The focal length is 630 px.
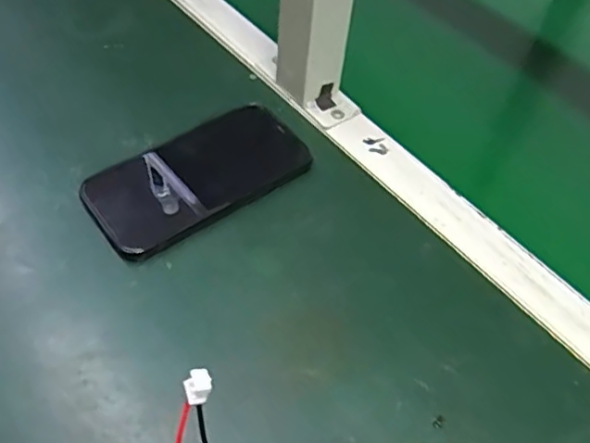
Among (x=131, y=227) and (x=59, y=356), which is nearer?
(x=59, y=356)

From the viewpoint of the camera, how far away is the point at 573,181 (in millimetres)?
946

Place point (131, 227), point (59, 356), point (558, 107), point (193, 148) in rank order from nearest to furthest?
point (59, 356) < point (131, 227) < point (193, 148) < point (558, 107)

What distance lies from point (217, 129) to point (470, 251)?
0.209m

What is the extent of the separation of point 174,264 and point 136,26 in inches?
10.30

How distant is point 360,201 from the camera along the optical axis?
0.456 metres

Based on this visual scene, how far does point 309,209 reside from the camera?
0.450 m

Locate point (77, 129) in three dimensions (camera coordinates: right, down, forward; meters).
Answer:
(-0.166, -0.070, 0.478)

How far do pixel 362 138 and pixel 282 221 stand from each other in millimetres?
107

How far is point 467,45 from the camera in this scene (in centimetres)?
83.7

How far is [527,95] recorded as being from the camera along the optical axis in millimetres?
879

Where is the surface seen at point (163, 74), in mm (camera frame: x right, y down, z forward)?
(-108, -121, 514)

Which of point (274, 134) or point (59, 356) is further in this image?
point (274, 134)

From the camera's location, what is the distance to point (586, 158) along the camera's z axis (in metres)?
0.915

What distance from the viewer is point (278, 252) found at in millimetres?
428

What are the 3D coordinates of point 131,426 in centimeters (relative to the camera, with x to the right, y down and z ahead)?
(-9.0, 11.3, 34.5)

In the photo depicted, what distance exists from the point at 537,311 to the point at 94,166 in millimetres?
323

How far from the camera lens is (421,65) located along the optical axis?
2.852ft

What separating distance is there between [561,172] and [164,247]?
72.8 centimetres

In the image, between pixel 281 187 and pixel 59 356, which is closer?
pixel 59 356

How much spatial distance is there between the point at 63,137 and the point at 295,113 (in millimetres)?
180

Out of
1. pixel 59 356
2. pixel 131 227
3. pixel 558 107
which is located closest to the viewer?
pixel 59 356

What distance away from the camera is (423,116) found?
0.938 m
